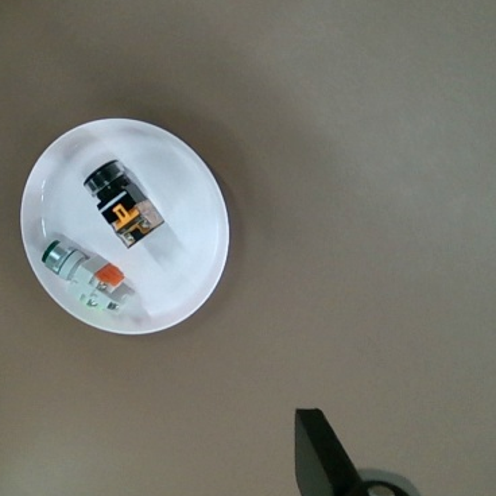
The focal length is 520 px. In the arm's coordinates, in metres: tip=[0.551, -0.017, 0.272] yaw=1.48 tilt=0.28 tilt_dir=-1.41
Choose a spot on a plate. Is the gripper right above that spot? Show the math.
Plate: at (174, 267)
Spot straight below the gripper: (251, 241)
Error right in the picture ≈ -0.063 m
Error up in the picture ≈ -0.024 m
Picture right, in the arm's axes = (cos(yaw), sin(yaw)) = (cos(1.48), sin(1.48)) = (0.091, 0.996)
Picture up, in the arm's axes = (-sin(yaw), cos(yaw)) = (-0.996, 0.091)
Move = error right × picture right + error up × picture up = -0.063 × (0.091, 0.996) + (-0.024) × (-0.996, 0.091) = (0.018, -0.065) m
Target = tip + move = (0.551, -0.017) + (0.018, -0.065) = (0.569, -0.082) m
Distance to move = √(0.018² + (-0.065)²) = 0.067 m
Lined up (within 0.02 m)? 0.067 ≥ 0.02, so no
